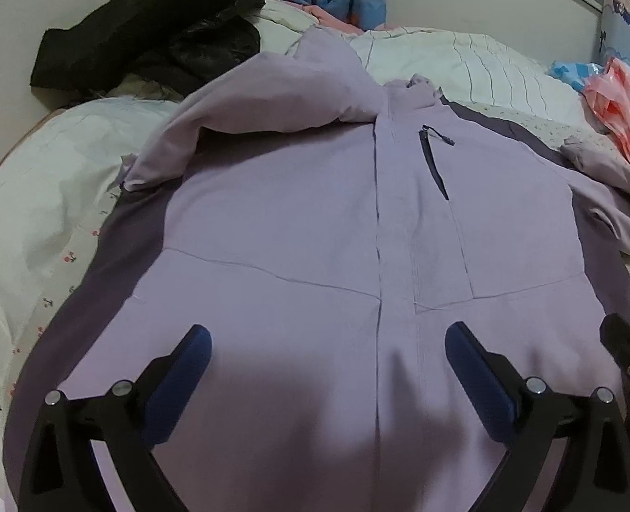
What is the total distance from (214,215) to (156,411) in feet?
0.655

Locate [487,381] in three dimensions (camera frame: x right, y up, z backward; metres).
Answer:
(0.056, -0.042, -0.076)

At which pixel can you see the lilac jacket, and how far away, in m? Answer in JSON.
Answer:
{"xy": [308, 225], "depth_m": 0.235}

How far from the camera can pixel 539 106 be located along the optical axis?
0.467 meters

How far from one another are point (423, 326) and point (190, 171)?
28.1 centimetres

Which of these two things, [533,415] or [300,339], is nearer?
[533,415]

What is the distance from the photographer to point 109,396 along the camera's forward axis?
0.211 feet

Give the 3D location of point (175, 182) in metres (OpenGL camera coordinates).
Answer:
(-0.154, 0.079, -0.283)

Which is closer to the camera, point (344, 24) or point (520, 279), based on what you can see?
point (520, 279)

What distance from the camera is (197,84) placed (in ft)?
1.492

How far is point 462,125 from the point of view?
1.168 feet

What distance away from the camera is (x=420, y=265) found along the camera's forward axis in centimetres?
20.3

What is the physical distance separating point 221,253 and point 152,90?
1.679ft

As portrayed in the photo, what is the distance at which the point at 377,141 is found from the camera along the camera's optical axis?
32.9 cm

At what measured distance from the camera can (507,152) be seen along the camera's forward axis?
0.995 ft

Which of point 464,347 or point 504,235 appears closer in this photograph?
point 464,347

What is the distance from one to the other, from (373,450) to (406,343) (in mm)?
67

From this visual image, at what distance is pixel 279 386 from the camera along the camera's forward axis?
0.151m
